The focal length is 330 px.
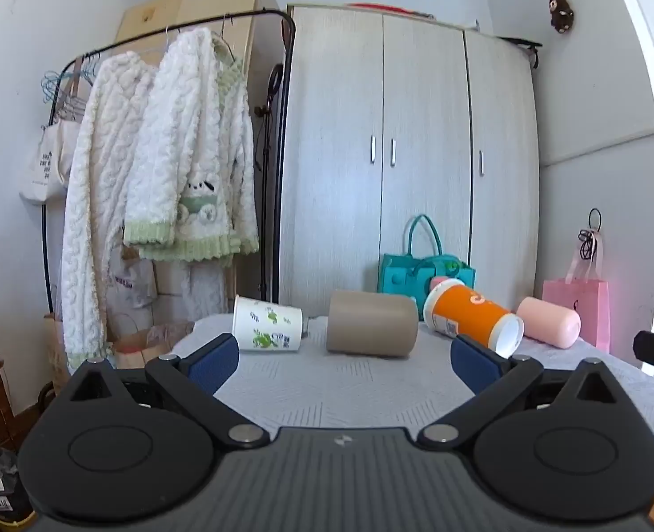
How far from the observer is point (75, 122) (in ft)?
2.809

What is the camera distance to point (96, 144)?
70.2 centimetres

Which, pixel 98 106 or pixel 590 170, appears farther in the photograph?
pixel 590 170

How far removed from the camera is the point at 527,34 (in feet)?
3.601

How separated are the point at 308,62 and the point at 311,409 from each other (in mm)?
1132

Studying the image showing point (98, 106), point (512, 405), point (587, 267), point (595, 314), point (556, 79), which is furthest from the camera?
point (556, 79)

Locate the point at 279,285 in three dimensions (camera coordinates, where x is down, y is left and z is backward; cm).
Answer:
(6.6, 16.1, -111.5)

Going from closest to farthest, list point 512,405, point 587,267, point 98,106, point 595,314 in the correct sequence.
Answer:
point 512,405 → point 98,106 → point 595,314 → point 587,267

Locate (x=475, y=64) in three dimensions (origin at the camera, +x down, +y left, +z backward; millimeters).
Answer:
(-810, -591, -1059)

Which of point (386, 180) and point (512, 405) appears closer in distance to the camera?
point (512, 405)

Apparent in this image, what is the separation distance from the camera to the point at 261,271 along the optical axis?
1.362m

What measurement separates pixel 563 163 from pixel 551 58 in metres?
0.481

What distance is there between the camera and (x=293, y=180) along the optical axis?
1.075 m

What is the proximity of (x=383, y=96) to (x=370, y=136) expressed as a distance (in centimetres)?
16.6

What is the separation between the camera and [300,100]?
1.039 m

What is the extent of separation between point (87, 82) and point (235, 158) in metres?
0.740

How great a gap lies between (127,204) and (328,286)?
0.696 meters

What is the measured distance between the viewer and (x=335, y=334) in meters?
0.367

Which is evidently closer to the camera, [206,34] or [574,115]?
[206,34]

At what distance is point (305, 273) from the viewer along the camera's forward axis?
3.661 ft

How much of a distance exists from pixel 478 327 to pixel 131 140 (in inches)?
37.46

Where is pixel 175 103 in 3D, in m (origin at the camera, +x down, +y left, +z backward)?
(-0.363, 0.345, -0.629)

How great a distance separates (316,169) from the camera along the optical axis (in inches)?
42.39
